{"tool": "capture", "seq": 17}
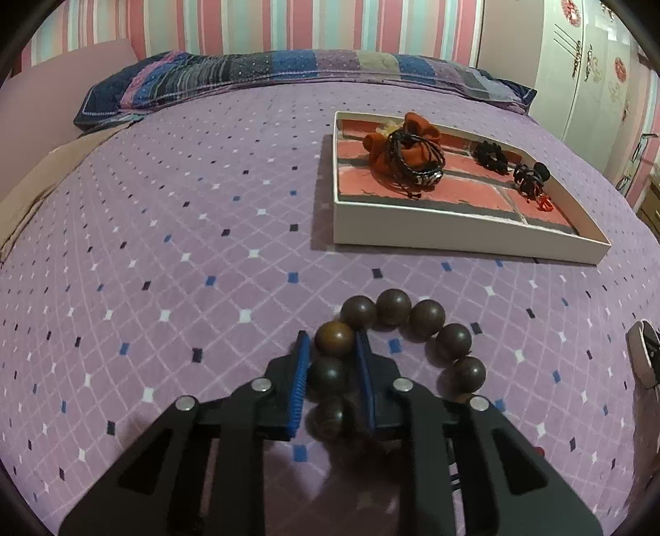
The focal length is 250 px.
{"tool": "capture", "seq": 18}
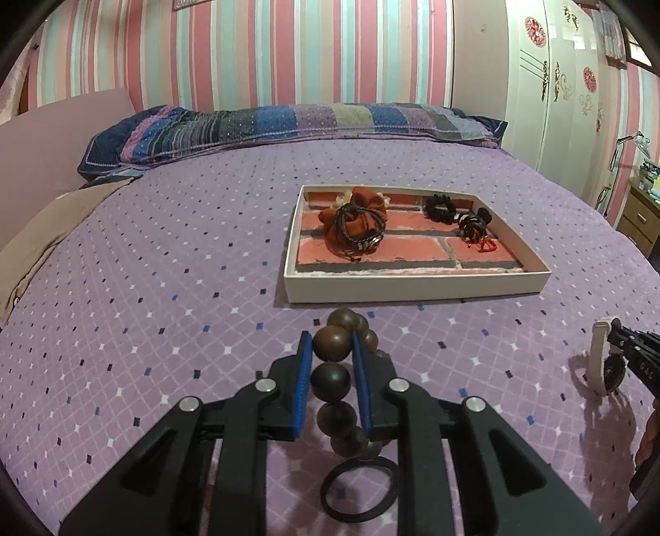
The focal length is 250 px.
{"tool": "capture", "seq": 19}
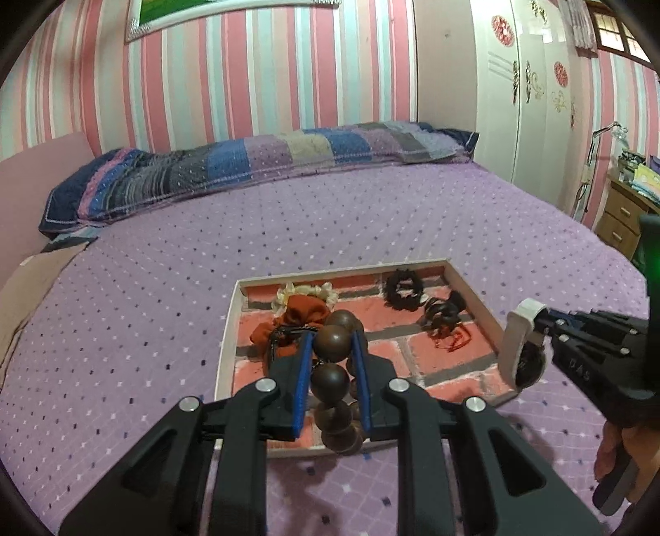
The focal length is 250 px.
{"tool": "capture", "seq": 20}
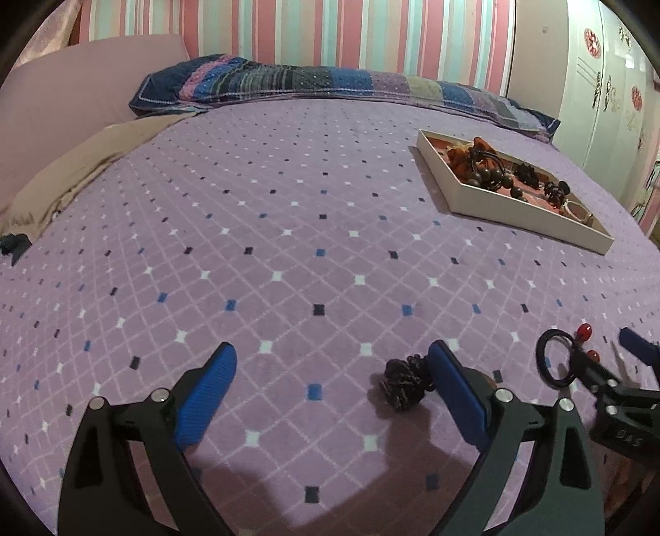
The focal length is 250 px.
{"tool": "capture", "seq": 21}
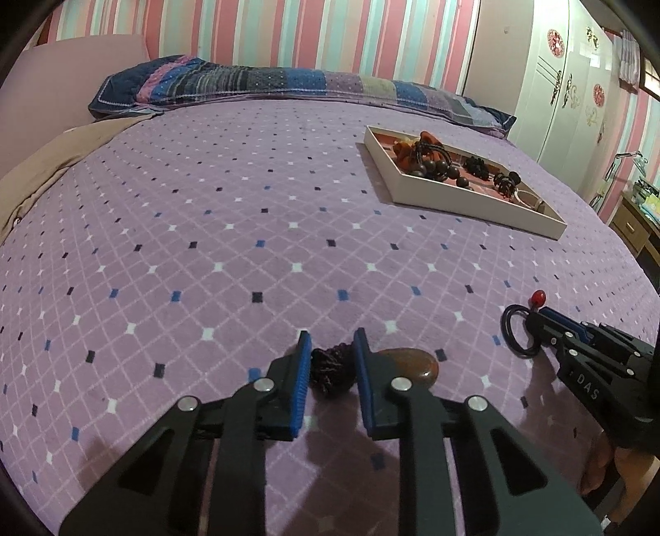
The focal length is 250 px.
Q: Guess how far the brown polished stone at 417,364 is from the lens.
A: About 11.9 cm.
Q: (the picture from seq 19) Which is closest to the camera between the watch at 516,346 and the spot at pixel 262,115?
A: The watch at 516,346.
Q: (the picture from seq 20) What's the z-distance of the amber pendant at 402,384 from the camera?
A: About 10.2 cm.
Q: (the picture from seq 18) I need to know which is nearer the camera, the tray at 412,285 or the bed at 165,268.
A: The tray.
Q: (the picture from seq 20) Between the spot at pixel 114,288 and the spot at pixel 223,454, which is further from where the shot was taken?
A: The spot at pixel 114,288.
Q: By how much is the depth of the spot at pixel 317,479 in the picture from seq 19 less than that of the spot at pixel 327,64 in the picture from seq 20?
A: 104.3 cm.
